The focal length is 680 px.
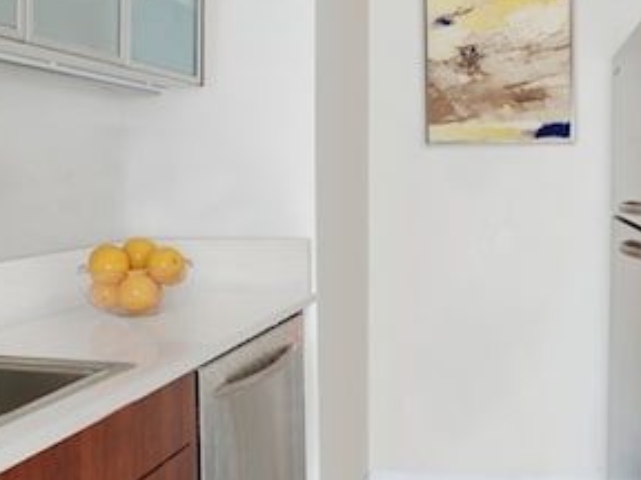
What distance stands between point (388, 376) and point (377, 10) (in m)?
1.48

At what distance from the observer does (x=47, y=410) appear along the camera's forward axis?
1241 millimetres

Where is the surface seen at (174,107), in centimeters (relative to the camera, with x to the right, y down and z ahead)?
(-47, -45, 235)

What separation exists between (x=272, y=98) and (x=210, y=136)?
0.83 feet

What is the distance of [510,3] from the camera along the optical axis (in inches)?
98.2

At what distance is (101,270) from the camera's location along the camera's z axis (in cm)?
192

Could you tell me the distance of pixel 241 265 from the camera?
7.48 ft

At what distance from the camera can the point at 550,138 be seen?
8.19ft

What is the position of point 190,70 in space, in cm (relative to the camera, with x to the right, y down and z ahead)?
(-40, -54, 222)

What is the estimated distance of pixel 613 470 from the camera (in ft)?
7.58

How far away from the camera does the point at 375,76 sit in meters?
2.70

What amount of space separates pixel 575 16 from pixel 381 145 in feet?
3.00

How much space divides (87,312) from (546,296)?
5.21ft

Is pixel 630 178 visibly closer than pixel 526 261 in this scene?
Yes

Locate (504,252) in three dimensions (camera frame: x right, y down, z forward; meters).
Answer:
(0.73, 0.05, 2.61)

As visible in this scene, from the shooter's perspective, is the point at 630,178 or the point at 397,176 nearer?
the point at 630,178

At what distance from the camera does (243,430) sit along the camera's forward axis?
179 cm

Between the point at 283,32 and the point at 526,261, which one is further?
the point at 526,261

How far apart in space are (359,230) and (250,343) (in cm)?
92

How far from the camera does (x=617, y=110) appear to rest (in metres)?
2.13

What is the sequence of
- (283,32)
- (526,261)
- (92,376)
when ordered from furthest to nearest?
1. (526,261)
2. (283,32)
3. (92,376)

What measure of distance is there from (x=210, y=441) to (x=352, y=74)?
1422mm

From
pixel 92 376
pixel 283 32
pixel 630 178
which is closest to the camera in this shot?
pixel 92 376
